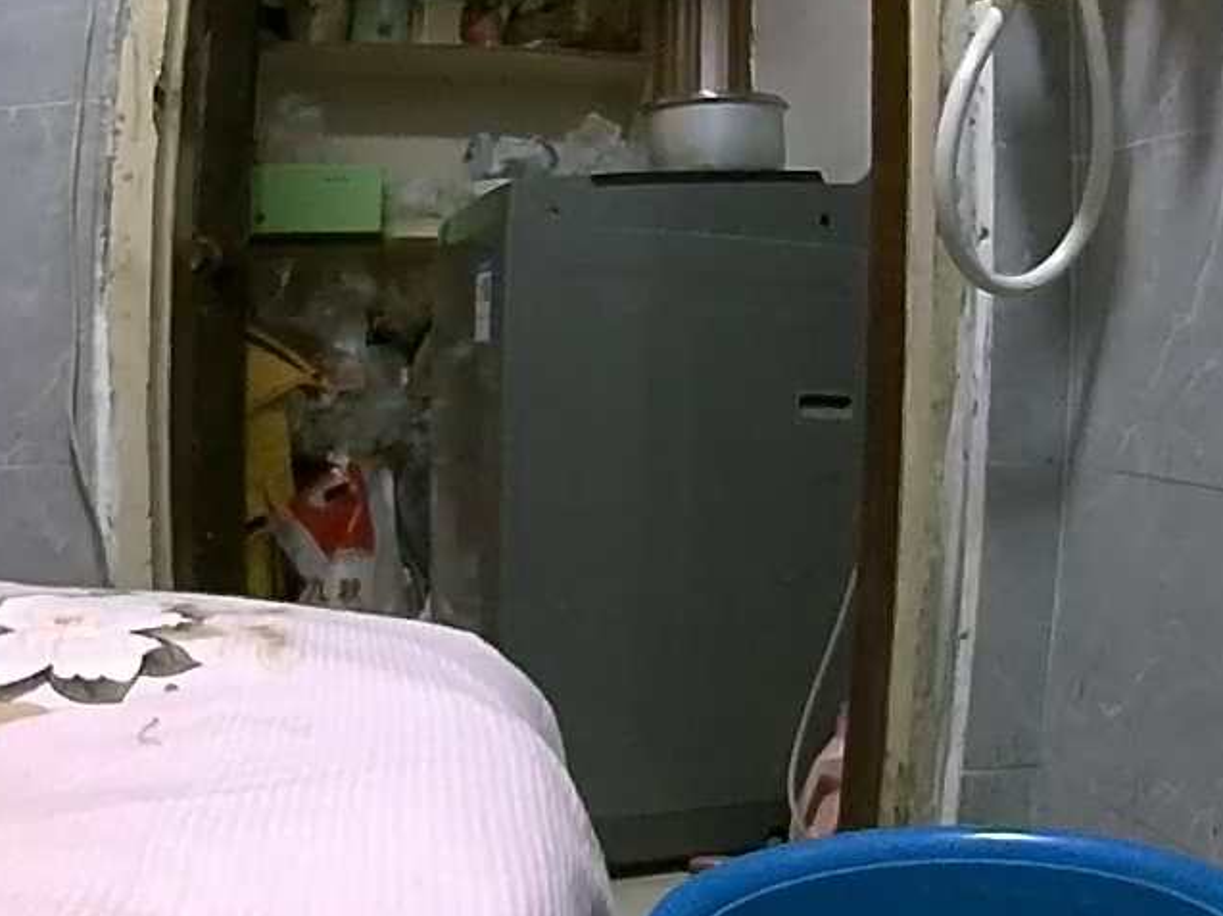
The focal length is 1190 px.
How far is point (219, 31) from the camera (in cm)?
152.6
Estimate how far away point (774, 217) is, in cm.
133.6
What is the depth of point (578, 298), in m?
1.283
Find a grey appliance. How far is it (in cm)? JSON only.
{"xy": [647, 404], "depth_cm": 132.8}
